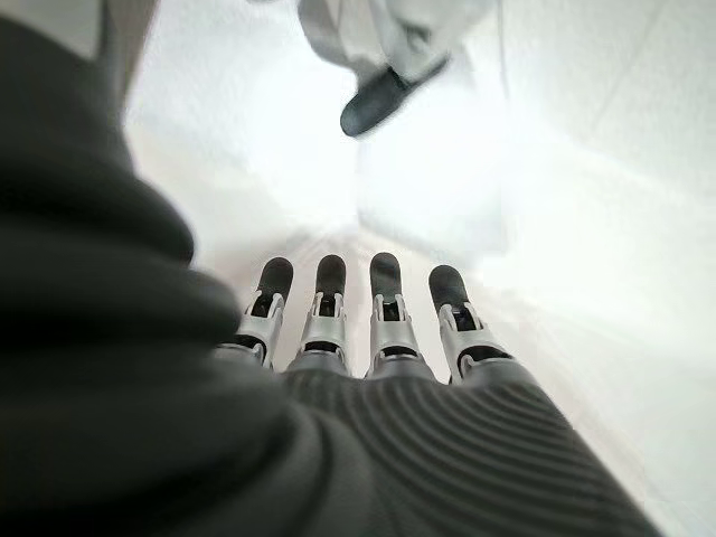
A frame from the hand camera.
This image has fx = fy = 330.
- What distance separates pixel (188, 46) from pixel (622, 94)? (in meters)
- They're about 0.635 m apart.
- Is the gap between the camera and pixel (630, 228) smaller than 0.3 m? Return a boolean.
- false
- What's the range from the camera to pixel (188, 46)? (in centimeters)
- Depth: 51.1 cm.
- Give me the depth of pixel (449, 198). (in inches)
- 20.3 in, roughly.
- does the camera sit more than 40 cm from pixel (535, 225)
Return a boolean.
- true
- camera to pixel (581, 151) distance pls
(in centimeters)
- 48.2 cm from the camera.
